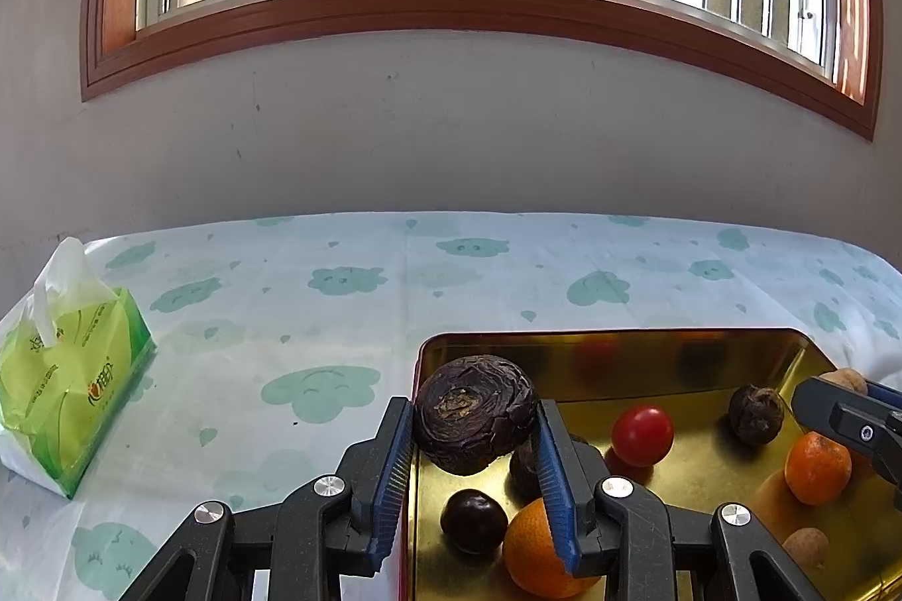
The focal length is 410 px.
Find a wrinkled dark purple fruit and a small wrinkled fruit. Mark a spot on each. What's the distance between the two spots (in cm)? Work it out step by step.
Wrinkled dark purple fruit: pixel (474, 412), depth ≈ 10.9 cm
Small wrinkled fruit: pixel (757, 414), depth ≈ 17.8 cm
Difference in the image plane ≈ 15.8 cm
Depth difference = 17.8 - 10.9 = 6.9 cm
Distance = √(difference in the image plane² + depth difference²) = √(15.8² + 6.9²) = 17.2 cm
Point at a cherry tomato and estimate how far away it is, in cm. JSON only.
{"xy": [641, 436], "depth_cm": 16.7}
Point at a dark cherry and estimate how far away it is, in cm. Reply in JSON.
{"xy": [472, 520], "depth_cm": 13.4}
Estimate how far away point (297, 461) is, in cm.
17.3
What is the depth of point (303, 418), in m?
0.197
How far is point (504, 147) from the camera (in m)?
0.523
